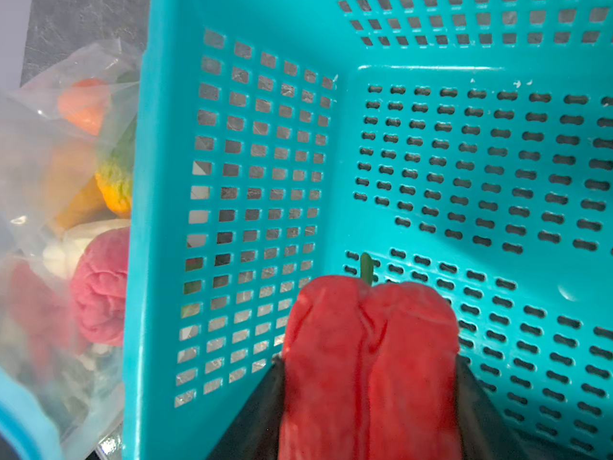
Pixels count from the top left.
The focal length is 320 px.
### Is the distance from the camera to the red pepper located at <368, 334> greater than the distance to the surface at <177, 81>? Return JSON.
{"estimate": false}

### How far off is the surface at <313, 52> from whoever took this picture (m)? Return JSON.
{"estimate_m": 0.173}

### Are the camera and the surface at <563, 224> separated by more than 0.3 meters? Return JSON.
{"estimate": false}

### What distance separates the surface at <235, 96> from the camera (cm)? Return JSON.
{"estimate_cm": 16.1}

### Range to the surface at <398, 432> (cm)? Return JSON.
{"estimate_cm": 7.9}

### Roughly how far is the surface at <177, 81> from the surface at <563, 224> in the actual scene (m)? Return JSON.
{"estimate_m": 0.185}

